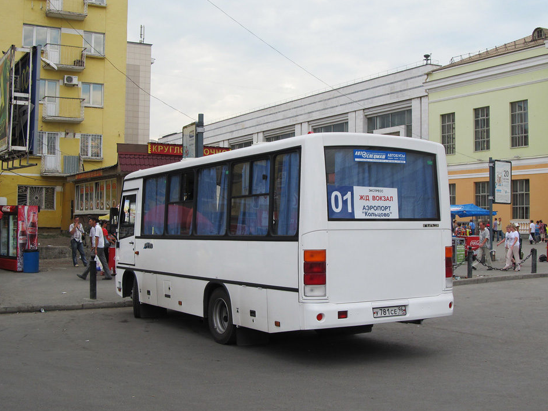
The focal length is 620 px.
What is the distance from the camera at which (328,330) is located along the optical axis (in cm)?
859

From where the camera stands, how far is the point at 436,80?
46773mm

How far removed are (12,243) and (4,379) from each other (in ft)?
50.2

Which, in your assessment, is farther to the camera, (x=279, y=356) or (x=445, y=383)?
(x=279, y=356)

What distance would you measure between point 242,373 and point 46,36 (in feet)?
118

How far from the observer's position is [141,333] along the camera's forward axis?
10236 millimetres

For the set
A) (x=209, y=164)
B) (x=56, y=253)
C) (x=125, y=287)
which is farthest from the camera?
(x=56, y=253)

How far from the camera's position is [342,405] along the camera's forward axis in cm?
581

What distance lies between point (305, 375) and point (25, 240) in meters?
16.1

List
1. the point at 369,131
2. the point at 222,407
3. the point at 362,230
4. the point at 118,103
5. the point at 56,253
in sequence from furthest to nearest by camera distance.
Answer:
1. the point at 369,131
2. the point at 118,103
3. the point at 56,253
4. the point at 362,230
5. the point at 222,407

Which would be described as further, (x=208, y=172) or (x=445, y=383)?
(x=208, y=172)

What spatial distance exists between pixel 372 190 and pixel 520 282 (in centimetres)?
1289

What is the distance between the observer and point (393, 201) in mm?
8032

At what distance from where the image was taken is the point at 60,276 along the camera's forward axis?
755 inches

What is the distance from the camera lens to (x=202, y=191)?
377 inches

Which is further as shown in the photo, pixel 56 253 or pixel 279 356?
pixel 56 253

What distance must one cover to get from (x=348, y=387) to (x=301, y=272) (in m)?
1.49

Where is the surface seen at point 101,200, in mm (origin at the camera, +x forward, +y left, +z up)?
(31666, 8809, 268)

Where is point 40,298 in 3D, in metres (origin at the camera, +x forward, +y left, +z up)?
(14.07, 5.31, -2.11)

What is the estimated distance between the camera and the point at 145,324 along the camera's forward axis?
11316mm

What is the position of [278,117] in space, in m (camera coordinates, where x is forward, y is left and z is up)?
(62.08, -0.41, 8.81)

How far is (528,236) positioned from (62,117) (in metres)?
30.4

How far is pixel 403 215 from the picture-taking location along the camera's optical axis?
8085 mm
